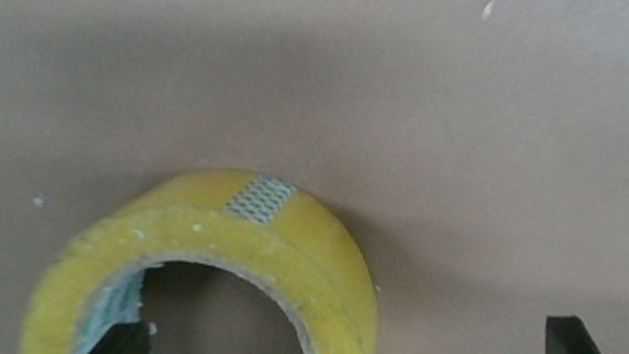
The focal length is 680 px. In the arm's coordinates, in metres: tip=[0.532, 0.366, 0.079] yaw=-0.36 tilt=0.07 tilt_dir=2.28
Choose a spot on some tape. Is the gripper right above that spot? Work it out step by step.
Tape: pixel (252, 224)
Where the gripper would land: (367, 264)
Offset right in the image ≈ -0.029 m
Offset up in the image ≈ 0.021 m
Image right, in the arm's axes = (cos(yaw), sin(yaw)) = (cos(-0.36), sin(-0.36)) = (0.936, -0.352)
Image up, in the arm's axes = (-sin(yaw), cos(yaw)) = (0.352, 0.936)
Move = offset right × image right + offset up × image up = -0.029 × (0.936, -0.352) + 0.021 × (0.352, 0.936) = (-0.020, 0.030) m
Goal = tip + move = (0.532, 0.366) + (-0.020, 0.030) = (0.512, 0.396) m
Distance to move = √((-0.020)² + 0.030²) = 0.036 m
Lined up (within 0.02 m)? 0.036 ≥ 0.02, so no
